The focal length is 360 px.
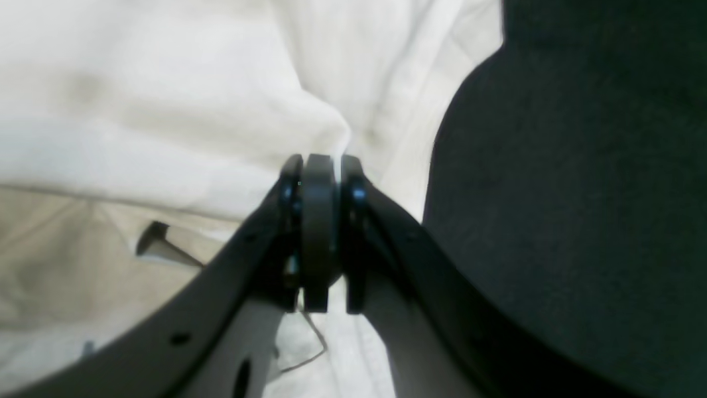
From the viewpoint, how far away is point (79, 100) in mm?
115

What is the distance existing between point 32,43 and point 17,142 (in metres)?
0.032

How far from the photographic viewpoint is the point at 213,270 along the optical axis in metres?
0.073

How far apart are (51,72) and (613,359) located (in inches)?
9.96

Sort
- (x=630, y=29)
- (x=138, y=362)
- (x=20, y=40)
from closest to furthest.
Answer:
1. (x=138, y=362)
2. (x=20, y=40)
3. (x=630, y=29)

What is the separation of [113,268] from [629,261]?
21.5 cm

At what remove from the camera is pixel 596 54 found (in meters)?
0.147

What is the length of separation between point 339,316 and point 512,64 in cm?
11.8

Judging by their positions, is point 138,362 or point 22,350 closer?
point 138,362

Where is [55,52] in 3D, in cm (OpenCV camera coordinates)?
(-9.5, -4.6, 11.0)

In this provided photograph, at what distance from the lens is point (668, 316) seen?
17.5 cm

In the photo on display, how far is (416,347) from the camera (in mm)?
68

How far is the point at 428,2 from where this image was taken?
134 mm

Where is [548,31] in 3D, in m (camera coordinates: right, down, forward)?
(0.073, -0.063, 0.143)

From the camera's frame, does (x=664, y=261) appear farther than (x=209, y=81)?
Yes

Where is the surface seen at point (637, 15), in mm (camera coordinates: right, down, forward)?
(108, -70, 146)

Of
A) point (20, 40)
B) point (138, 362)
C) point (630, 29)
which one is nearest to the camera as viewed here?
point (138, 362)

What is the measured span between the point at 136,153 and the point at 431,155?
10.6 cm

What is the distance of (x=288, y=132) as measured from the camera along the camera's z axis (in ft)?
0.412

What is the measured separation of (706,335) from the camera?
0.594 ft

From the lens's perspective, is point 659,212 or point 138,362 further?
point 659,212

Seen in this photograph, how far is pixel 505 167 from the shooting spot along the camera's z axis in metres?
0.149

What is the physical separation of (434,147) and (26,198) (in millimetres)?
148
